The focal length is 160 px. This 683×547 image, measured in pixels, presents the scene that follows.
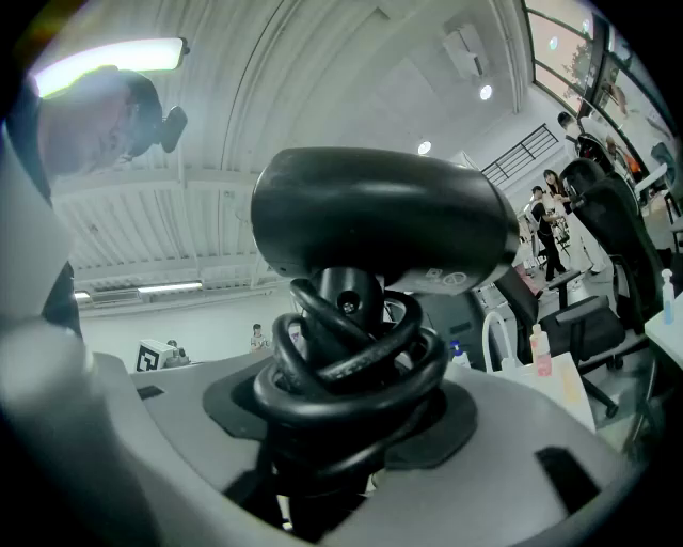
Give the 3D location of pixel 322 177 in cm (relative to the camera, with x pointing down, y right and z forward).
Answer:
(-4.6, -1.0, 7.4)

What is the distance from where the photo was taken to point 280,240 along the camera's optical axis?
0.285 feet

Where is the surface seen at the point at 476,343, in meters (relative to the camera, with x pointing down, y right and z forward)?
(0.410, 0.746, 0.691)

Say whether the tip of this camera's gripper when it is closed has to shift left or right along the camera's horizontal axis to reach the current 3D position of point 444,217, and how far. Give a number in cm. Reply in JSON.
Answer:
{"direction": "right", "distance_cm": 5.8}

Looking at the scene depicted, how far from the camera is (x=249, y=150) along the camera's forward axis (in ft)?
4.081

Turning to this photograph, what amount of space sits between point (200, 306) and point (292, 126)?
4.177 metres

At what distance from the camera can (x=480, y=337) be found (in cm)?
68.4

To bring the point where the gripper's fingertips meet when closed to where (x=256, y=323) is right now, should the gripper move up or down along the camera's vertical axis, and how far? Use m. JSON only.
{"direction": "down", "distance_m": 1.287}

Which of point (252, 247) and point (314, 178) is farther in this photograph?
point (252, 247)

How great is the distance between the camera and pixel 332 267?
9.4 centimetres

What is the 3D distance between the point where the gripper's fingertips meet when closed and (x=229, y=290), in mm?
4402

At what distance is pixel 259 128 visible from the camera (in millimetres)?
1101

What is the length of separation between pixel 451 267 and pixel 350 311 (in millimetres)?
65

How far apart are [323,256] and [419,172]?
6.9 centimetres

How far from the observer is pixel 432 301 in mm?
863

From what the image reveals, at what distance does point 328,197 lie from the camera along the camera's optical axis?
0.244 feet

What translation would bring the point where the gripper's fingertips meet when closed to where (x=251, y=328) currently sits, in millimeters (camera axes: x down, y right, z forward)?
(1393, -2212, 3407)

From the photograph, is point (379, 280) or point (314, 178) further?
point (379, 280)

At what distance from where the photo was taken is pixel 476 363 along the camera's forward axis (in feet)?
2.195

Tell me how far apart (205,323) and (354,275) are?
14.756 ft

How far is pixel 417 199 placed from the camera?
7.0 cm

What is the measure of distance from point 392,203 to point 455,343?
0.769 m

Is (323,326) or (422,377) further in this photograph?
(323,326)

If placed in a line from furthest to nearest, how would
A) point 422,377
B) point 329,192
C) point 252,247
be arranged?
point 252,247 → point 329,192 → point 422,377

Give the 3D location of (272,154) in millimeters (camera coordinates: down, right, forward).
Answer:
(-1205, -724, 1397)

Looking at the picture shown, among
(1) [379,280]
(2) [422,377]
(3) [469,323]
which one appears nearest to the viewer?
(2) [422,377]

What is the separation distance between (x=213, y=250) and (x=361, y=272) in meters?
3.135
